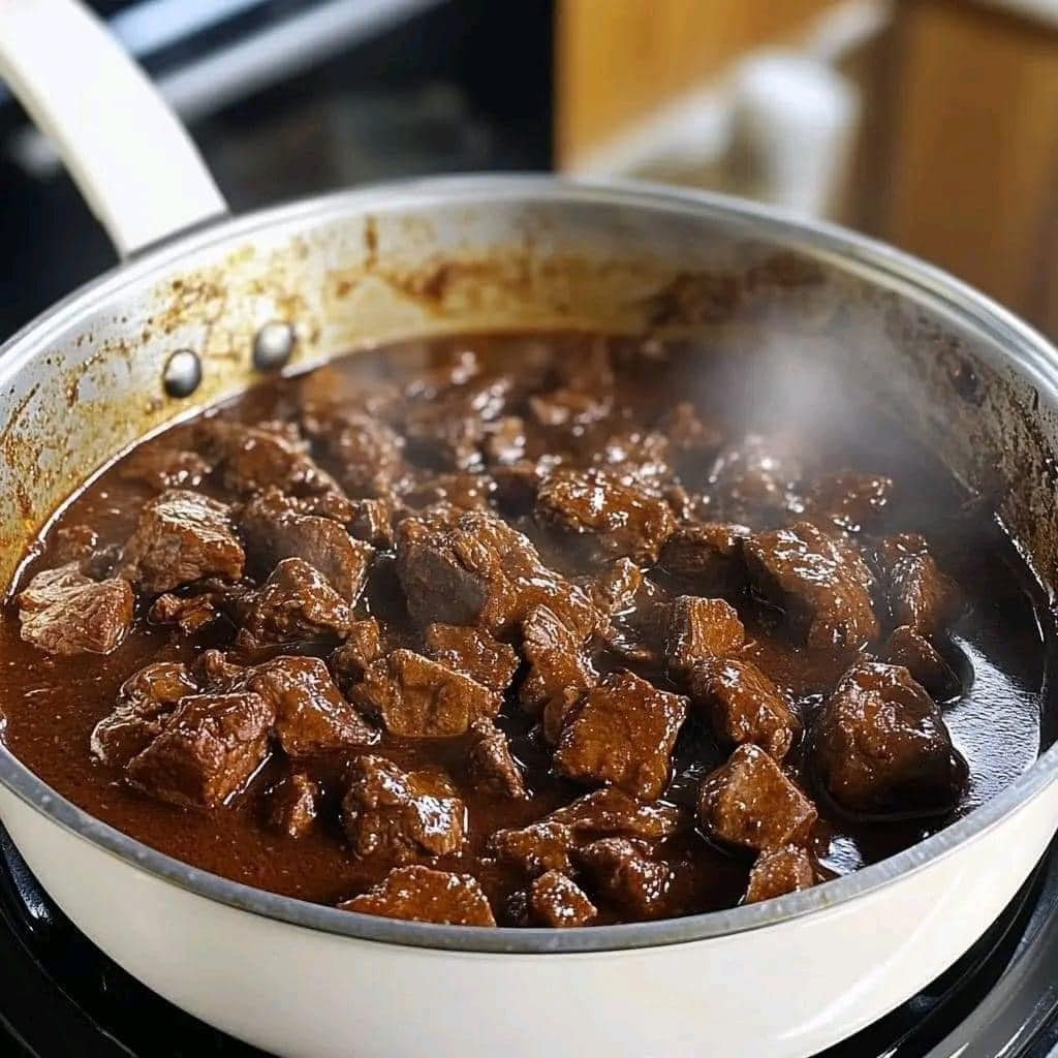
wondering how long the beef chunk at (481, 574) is Around 5.2 centimetres long.
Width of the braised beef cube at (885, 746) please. Around 3.8 centimetres across.
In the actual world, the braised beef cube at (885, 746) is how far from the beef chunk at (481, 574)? Close to 11.0 centimetres.
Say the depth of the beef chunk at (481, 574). Somewhere near 56.9 centimetres.
